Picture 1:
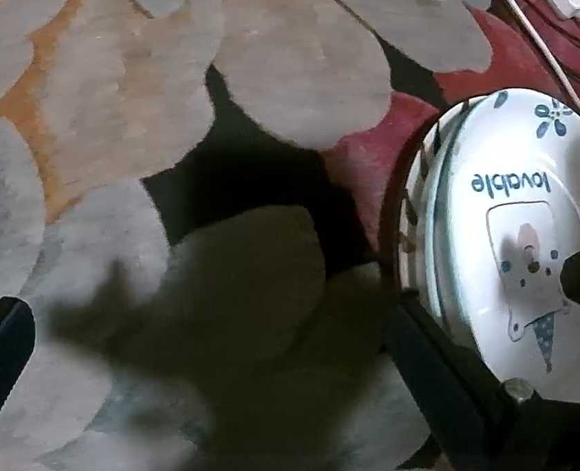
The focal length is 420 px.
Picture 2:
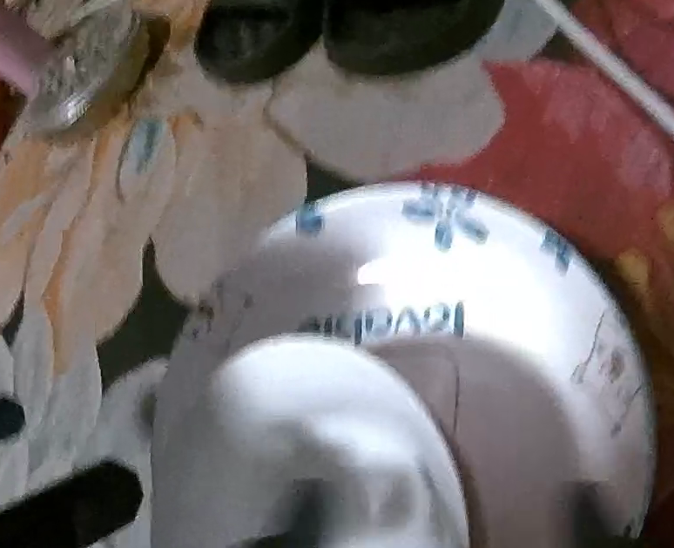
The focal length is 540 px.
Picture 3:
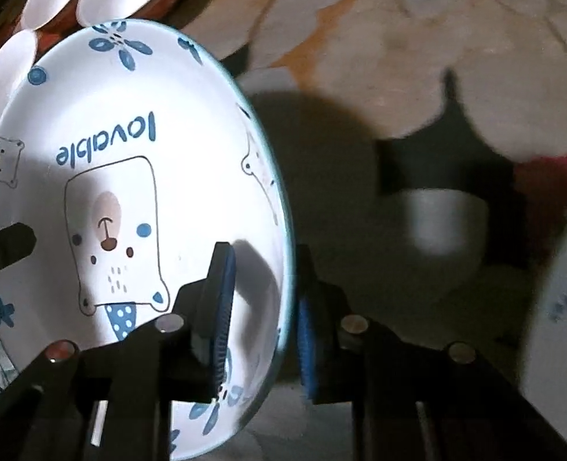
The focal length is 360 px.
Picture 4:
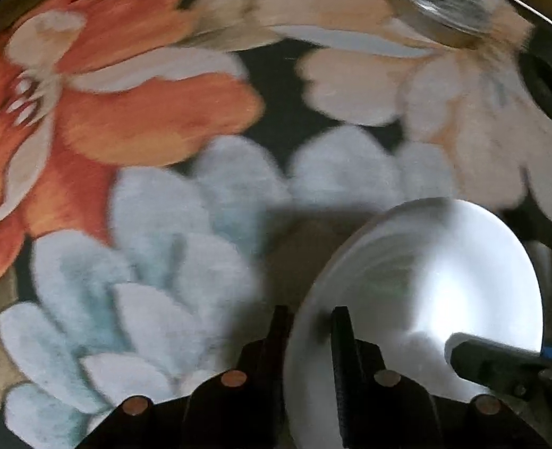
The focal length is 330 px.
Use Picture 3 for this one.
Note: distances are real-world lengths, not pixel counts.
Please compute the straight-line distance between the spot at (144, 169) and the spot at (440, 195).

6.3 inches.

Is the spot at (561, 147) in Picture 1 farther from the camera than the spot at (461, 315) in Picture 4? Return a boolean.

True

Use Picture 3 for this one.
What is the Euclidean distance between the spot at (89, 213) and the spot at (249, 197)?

3.5 inches.

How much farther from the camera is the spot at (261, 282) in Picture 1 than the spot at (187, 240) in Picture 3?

2.4 inches.

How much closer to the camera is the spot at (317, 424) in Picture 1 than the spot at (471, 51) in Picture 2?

3.7 inches.

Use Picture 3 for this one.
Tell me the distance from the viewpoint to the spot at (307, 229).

8.4 inches.

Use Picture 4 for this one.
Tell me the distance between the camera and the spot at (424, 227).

4.4 inches.

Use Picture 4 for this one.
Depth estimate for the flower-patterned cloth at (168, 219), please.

8.0 inches.

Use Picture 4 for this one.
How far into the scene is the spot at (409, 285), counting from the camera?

5.1 inches.

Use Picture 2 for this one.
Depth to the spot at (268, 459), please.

6.0 inches.

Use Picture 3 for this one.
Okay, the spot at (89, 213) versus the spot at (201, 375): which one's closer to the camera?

The spot at (201, 375).

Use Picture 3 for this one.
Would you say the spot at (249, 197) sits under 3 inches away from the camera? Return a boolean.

False

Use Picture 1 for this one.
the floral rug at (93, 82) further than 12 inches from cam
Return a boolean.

False

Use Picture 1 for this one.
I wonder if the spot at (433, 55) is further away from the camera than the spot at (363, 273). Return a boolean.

True

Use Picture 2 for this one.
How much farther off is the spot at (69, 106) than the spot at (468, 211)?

7.4 inches.

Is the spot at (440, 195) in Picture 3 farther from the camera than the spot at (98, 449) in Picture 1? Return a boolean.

True

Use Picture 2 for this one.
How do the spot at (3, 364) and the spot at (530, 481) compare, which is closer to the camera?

The spot at (530, 481).

